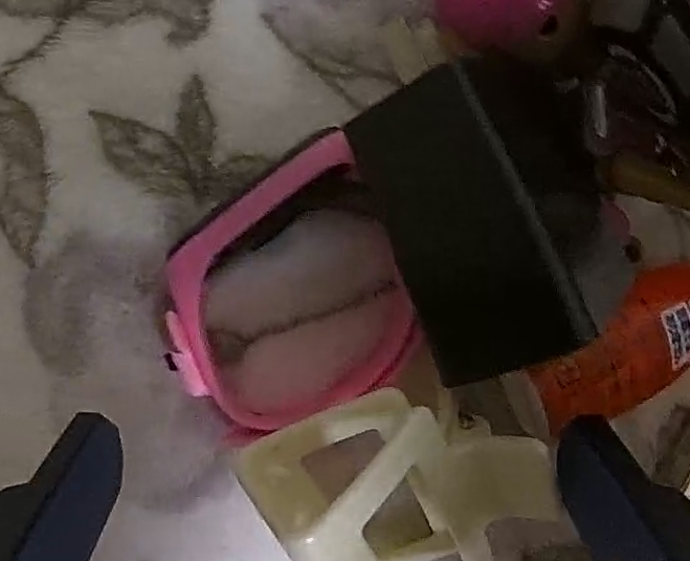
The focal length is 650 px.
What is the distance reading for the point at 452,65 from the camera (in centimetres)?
9.7

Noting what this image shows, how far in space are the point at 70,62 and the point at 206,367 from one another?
0.081 metres

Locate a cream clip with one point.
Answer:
(394, 522)

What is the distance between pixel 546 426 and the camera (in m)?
0.122

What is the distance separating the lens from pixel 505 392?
0.448ft

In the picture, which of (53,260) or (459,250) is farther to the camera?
(53,260)

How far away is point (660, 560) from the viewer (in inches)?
2.97

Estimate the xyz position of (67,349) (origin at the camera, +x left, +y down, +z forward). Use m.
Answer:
(0.062, 0.016, 0.135)

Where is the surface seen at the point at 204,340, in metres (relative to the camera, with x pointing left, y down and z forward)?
(0.028, 0.012, 0.125)

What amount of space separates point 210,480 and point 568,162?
99mm

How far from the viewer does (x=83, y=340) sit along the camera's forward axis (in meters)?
0.135

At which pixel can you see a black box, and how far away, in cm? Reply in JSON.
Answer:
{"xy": [468, 223], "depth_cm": 10.0}

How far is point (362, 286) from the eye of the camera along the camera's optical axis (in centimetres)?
14.0

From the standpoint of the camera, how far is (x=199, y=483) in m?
0.135

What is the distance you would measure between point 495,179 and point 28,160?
0.106 metres

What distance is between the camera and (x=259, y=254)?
139 mm
